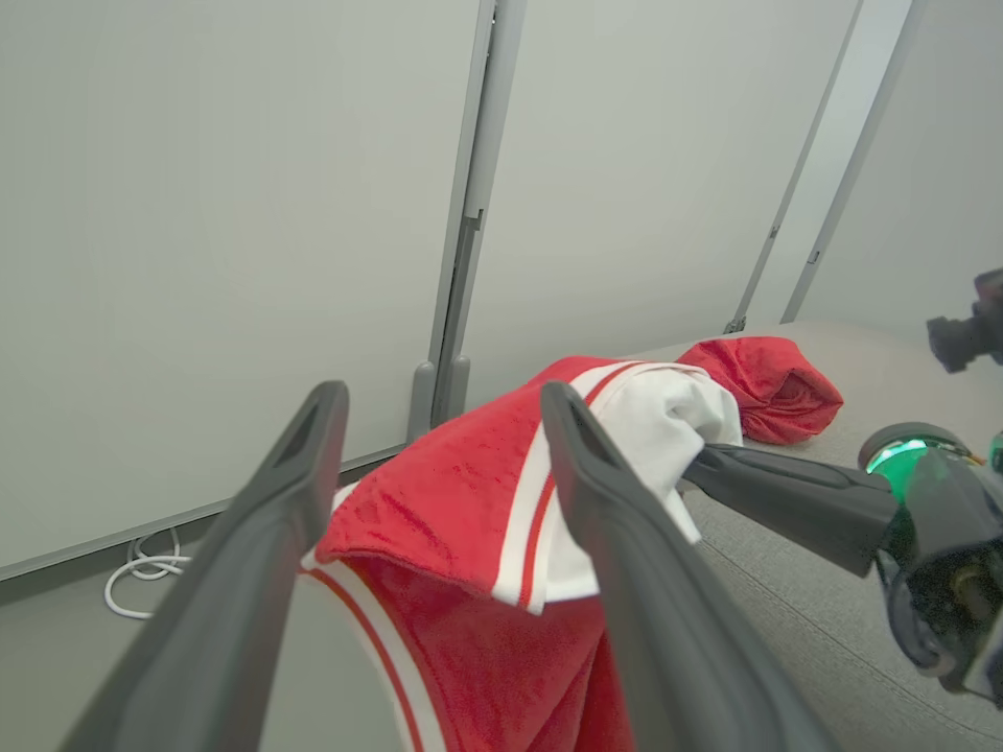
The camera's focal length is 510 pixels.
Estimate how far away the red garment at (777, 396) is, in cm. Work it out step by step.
Physical size: about 12.6 cm
Edges: (725, 339), (812, 435)
Size in pixels = sqrt((812 - 725)^2 + (435 - 339)^2) = 130 px
Distance = focal length * physical size / size in pixels = 510 * 12.6 / 130 = 49.4 cm
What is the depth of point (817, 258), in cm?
132.4
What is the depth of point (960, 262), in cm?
110.9
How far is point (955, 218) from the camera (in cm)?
110.2
